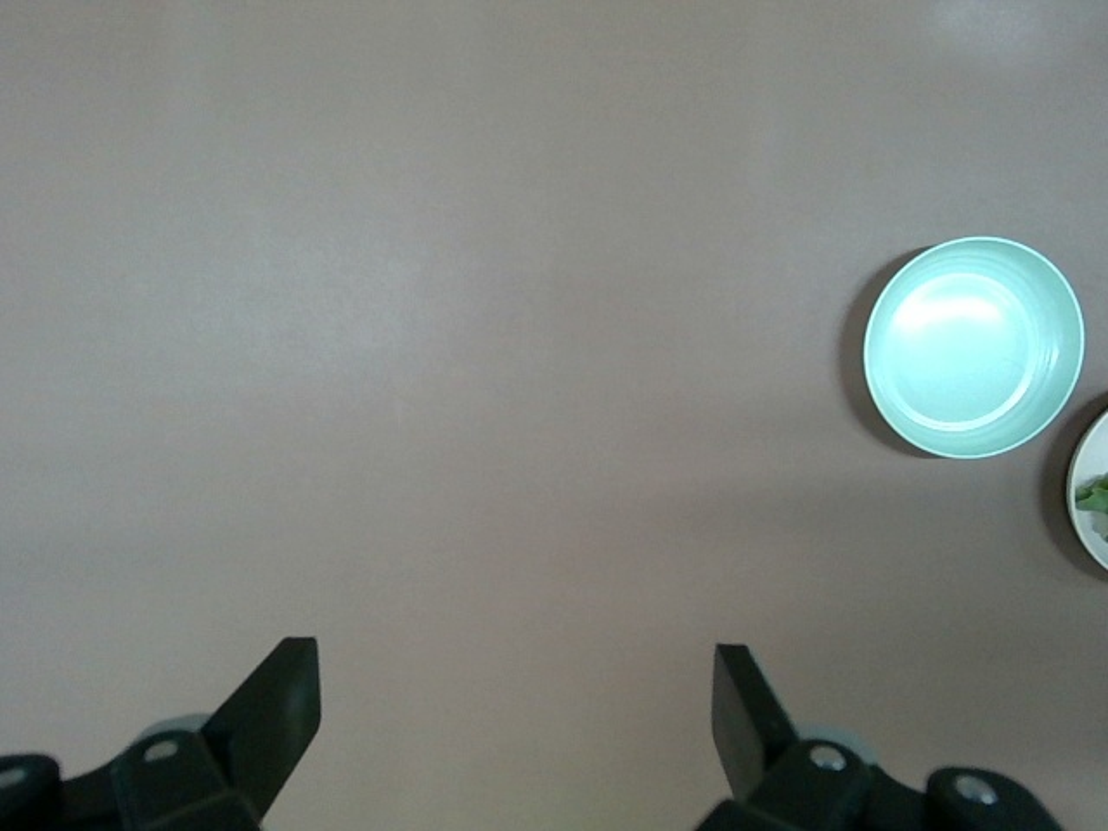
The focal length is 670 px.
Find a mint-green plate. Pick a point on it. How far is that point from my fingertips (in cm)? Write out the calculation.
Where the fingertips would meet: at (517, 676), depth ≈ 16.4 cm
Mint-green plate: at (975, 333), depth ≈ 61.8 cm
Forward = object depth - fingertip depth = 61.8 - 16.4 = 45.4 cm
Right of the fingertips ≈ 39.6 cm
Down from the fingertips ≈ -14.5 cm
Straight-line distance = sqrt(forward^2 + right^2 + down^2) = sqrt(45.4^2 + 39.6^2 + (-14.5)^2) = 62.0 cm
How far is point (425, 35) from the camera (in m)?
0.59
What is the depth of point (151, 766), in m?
0.10
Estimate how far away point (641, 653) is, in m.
0.66
